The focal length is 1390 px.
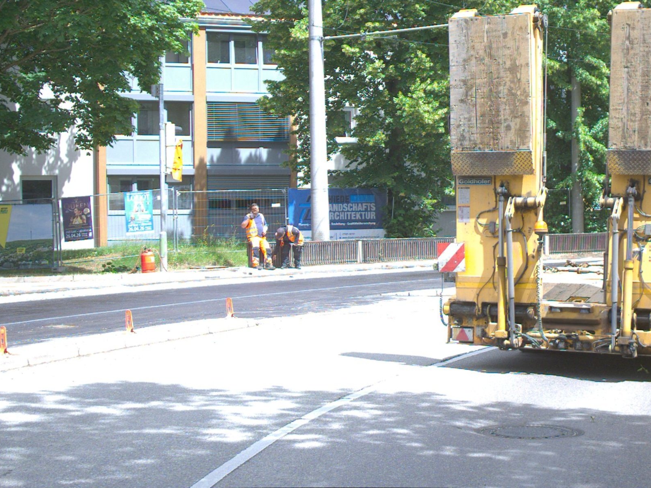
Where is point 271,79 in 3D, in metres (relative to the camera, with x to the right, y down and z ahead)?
(-1.95, -5.91, 50.49)

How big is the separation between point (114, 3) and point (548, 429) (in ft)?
72.7

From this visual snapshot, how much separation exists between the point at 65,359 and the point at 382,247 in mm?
22713

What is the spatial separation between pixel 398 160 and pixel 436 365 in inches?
1149

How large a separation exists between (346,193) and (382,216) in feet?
4.57

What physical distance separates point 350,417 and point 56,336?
293 inches

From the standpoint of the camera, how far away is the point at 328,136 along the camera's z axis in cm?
3580

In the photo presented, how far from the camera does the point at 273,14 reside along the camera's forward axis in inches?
1738

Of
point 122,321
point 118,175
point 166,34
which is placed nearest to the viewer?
point 122,321

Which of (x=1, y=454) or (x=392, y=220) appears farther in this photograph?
(x=392, y=220)

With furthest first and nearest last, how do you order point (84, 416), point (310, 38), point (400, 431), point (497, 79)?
point (310, 38) > point (497, 79) > point (84, 416) > point (400, 431)

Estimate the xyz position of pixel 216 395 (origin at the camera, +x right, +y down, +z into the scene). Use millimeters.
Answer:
(-934, 1287, 11929)

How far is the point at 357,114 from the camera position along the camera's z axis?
44252 mm

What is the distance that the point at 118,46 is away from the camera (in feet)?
109

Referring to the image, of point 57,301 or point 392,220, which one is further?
point 392,220

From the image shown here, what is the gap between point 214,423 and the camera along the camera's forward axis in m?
10.2

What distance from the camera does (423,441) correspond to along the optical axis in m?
9.43

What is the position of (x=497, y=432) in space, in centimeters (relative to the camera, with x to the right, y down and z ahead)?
(126, 137, 1018)

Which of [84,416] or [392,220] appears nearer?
[84,416]

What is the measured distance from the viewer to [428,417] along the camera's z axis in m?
10.7

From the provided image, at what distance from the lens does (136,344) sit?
15.5m

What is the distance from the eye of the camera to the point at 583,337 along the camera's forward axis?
12.9 meters

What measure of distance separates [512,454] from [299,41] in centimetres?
3799
